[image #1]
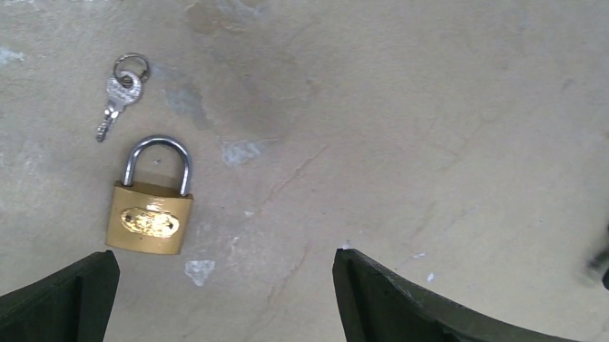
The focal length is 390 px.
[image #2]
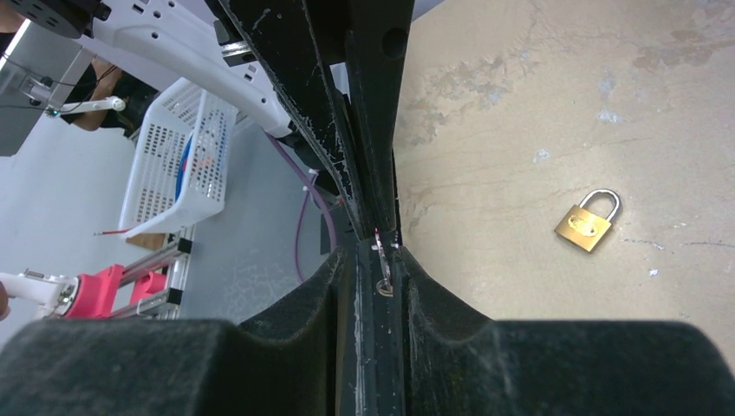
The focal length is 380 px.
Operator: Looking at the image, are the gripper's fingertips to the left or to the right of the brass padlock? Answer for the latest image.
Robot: left
